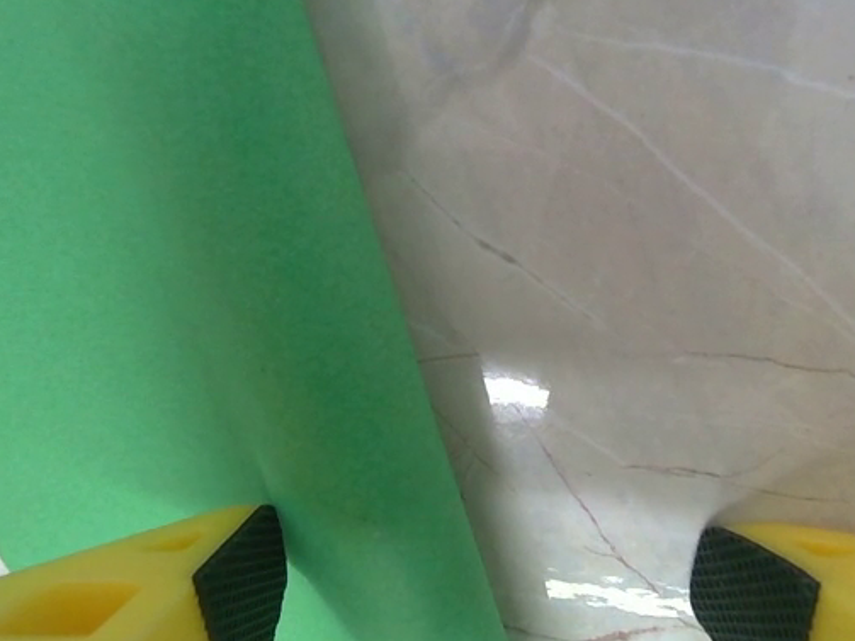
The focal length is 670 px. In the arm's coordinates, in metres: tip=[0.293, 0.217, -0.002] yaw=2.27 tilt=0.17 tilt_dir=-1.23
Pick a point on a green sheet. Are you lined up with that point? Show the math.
Green sheet: at (184, 344)
Going straight down, the gripper lands at: (502, 538)
Offset right in the image ≈ -0.038 m
Offset up in the image ≈ 0.032 m
Image right, in the arm's axes = (cos(yaw), sin(yaw)) = (cos(2.27), sin(2.27)) = (-0.644, 0.765)
Image up, in the arm's axes = (-sin(yaw), cos(yaw)) = (-0.765, -0.644)
Move = offset right × image right + offset up × image up = -0.038 × (-0.644, 0.765) + 0.032 × (-0.765, -0.644) = (0.000, -0.050) m
Target = tip + move = (0.293, 0.217) + (0.000, -0.050) = (0.293, 0.167) m
Length of the move = √(0.000² + (-0.050)²) = 0.050 m
Lined up (within 0.02 m)? 0.050 ≥ 0.02, so no
